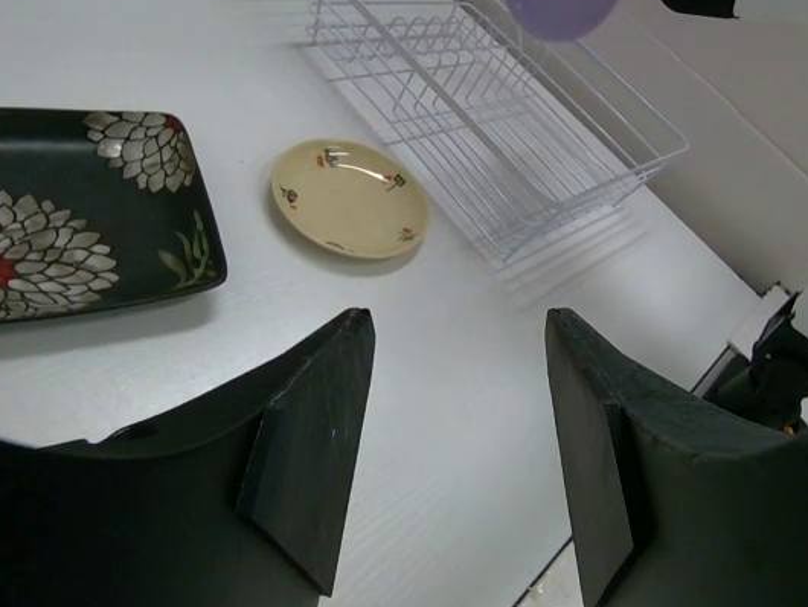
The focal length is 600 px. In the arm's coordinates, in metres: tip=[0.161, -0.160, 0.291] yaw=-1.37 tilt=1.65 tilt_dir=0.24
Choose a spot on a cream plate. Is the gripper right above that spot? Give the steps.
Cream plate: at (351, 199)
Where the gripper would land: (256, 602)
Offset right in the image ≈ 0.003 m
Offset up in the image ≈ 0.343 m
Image right, in the arm's axes = (cos(yaw), sin(yaw)) = (cos(-1.37), sin(-1.37)) = (0.199, -0.980)
Image up, in the arm's axes = (-sin(yaw), cos(yaw)) = (0.980, 0.199)
Move = offset right · image right + offset up · image up = 0.003 · (0.199, -0.980) + 0.343 · (0.980, 0.199) = (0.337, 0.065) m
New position = tip + move = (0.161, -0.160) + (0.337, 0.065) = (0.498, -0.095) m
Distance to move = √(0.337² + 0.065²) = 0.343 m
Lined up (within 0.02 m)? 0.343 ≥ 0.02, so no
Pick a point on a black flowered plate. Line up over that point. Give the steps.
Black flowered plate: at (101, 220)
Where the gripper would land: (256, 602)
Offset right in the image ≈ -0.173 m
Offset up in the image ≈ 0.230 m
Image right, in the arm's axes = (cos(yaw), sin(yaw)) = (cos(-1.37), sin(-1.37)) = (0.199, -0.980)
Image up, in the arm's axes = (-sin(yaw), cos(yaw)) = (0.980, 0.199)
Move = offset right · image right + offset up · image up = -0.173 · (0.199, -0.980) + 0.230 · (0.980, 0.199) = (0.191, 0.215) m
New position = tip + move = (0.161, -0.160) + (0.191, 0.215) = (0.352, 0.055) m
Distance to move = √(0.191² + 0.215²) = 0.288 m
Already lined up (within 0.02 m)? 0.288 ≥ 0.02, so no
